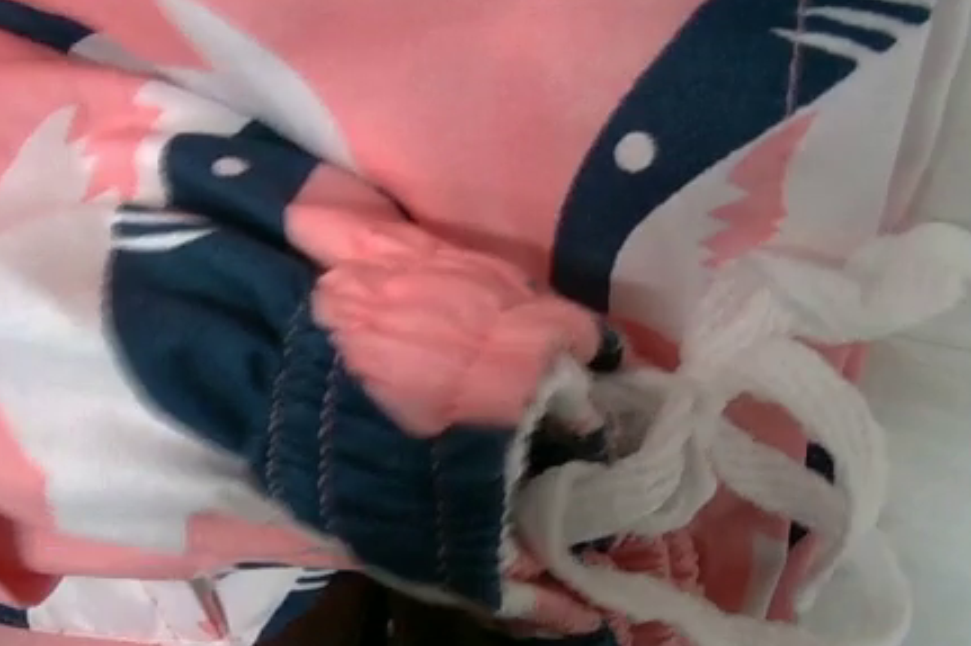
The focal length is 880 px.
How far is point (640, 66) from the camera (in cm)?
9.4
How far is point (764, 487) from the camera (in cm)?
10.5
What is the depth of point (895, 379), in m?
0.11
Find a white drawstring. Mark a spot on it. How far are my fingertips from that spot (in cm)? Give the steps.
Where the fingertips would meet: at (393, 550), depth: about 14.9 cm
White drawstring: at (776, 302), depth: about 9.8 cm
Forward = object depth - fingertip depth = 9.8 - 14.9 = -5.1 cm
Right of the fingertips: about 4.5 cm
Down from the fingertips: about -3.3 cm
Straight-line distance = sqrt(forward^2 + right^2 + down^2) = sqrt((-5.1)^2 + 4.5^2 + (-3.3)^2) = 7.6 cm
